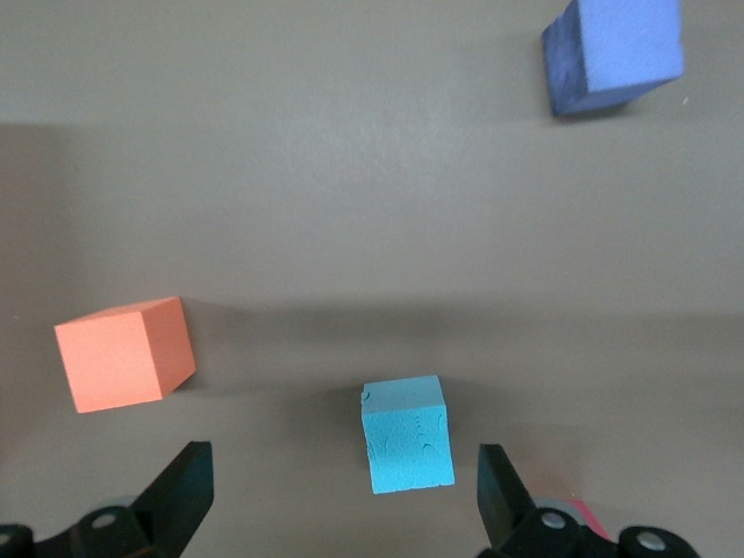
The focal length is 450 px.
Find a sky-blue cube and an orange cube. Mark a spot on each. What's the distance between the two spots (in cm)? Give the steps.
Sky-blue cube: pixel (405, 435), depth ≈ 30.4 cm
Orange cube: pixel (124, 353), depth ≈ 29.8 cm
Gap across the image ≈ 19.5 cm
Depth gap = 30.4 − 29.8 = 0.6 cm
Straight-line distance = √(gap across the image² + depth gap²) = √(19.5² + 0.6²) = 19.5 cm
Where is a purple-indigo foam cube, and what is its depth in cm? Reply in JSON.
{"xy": [614, 52], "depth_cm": 27.1}
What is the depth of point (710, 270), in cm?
34.8
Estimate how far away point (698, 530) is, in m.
0.379
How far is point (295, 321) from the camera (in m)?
0.355
